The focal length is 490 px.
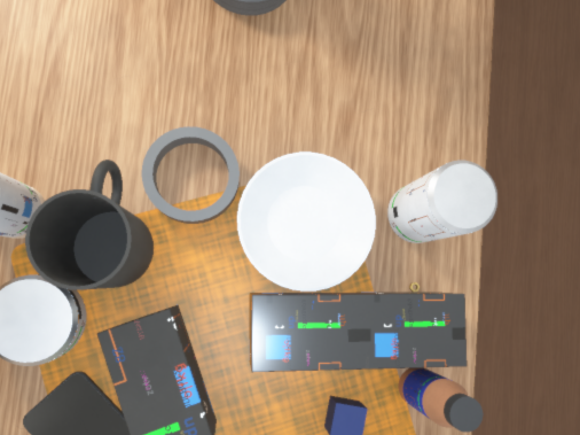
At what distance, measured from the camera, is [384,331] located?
0.456m

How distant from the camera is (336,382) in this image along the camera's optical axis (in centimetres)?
51.9

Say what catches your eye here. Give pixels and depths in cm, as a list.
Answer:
- plate (306, 222): 53.3 cm

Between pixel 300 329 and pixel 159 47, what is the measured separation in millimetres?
337

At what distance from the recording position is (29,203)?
1.529 ft

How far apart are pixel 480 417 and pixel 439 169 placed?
21.8 cm

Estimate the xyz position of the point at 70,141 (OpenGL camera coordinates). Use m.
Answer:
(-0.228, 0.078, -0.522)

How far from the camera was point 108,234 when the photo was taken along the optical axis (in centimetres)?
50.8

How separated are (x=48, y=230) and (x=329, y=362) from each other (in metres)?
0.274

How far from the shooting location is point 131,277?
46.6 cm

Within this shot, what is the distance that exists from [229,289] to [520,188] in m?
1.012

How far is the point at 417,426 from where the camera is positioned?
524mm

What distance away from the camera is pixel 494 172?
126.6 centimetres

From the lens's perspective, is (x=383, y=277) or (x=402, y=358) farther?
(x=383, y=277)

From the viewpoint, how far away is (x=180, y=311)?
0.509 meters

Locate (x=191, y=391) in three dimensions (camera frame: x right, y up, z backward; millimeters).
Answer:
(-87, -156, -434)
